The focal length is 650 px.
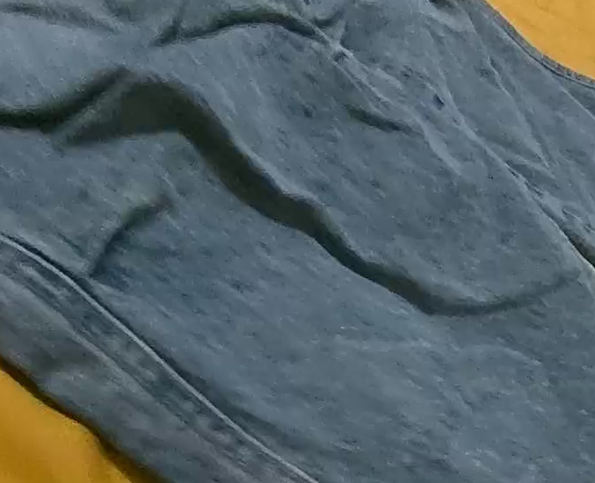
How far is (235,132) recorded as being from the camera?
22.8 cm

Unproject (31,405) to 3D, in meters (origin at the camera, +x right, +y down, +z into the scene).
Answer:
(-0.068, 0.038, 0.153)

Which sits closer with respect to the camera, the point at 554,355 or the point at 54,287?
the point at 54,287

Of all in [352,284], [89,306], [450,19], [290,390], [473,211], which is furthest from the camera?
[450,19]

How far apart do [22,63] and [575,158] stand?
13.45 inches

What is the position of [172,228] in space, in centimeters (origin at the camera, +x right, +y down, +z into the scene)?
(-4.0, -0.5, 20.9)

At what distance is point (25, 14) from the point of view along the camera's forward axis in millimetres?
255

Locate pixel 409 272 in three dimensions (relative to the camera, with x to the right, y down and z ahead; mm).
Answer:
(42, 11, 246)

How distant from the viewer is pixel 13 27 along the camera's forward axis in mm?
244

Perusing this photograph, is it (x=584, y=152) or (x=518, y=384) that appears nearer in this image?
(x=518, y=384)

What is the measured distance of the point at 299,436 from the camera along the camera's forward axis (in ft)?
0.612

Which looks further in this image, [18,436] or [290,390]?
[290,390]

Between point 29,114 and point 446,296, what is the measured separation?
6.54 inches

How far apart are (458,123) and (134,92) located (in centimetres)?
19.0

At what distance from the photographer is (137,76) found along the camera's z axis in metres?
0.212

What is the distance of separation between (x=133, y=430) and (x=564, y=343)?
18.0cm

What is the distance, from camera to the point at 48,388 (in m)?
0.158

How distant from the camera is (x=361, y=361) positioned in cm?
21.1

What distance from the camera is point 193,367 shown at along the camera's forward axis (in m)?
0.181

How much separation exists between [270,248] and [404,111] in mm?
102

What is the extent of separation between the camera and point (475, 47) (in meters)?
0.397

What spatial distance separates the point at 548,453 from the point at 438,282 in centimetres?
7.8

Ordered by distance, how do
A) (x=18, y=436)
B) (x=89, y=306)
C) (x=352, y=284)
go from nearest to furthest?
(x=18, y=436), (x=89, y=306), (x=352, y=284)
